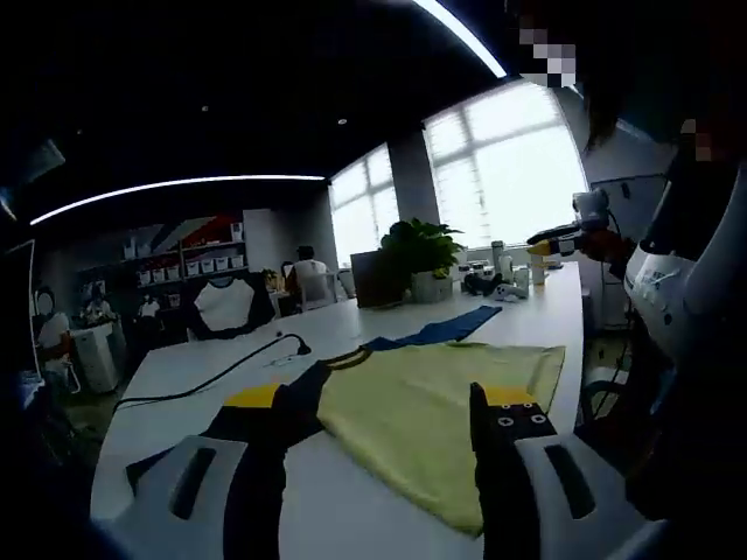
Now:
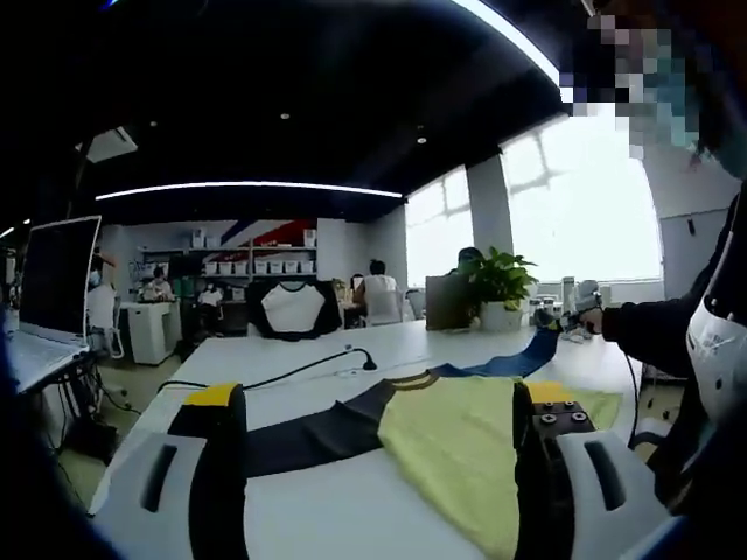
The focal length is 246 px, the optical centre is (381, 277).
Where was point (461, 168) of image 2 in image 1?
[383, 146]
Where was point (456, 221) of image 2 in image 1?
[381, 197]
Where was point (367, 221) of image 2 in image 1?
[291, 207]
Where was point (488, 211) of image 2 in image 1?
[412, 186]
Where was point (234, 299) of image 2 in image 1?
[171, 306]
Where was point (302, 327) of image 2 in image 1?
[237, 322]
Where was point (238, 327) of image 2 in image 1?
[180, 335]
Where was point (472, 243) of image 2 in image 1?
[397, 218]
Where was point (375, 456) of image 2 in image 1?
[319, 439]
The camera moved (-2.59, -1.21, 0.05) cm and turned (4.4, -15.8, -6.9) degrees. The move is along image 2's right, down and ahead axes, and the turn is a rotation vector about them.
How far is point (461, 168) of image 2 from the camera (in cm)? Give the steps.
Match in image 1: (383, 146)
Lens distortion: too large to triangulate
Depth by eye: about 322.4 cm
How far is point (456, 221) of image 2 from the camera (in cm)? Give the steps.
Match in image 1: (381, 197)
Lens distortion: small
With the camera's turn undone = (381, 197) rotated by (-4.4, 15.8, 6.9) degrees = (459, 219)
Parallax in x = 459 - 456 = 3 px, too small to triangulate
Depth by eye: about 349.1 cm
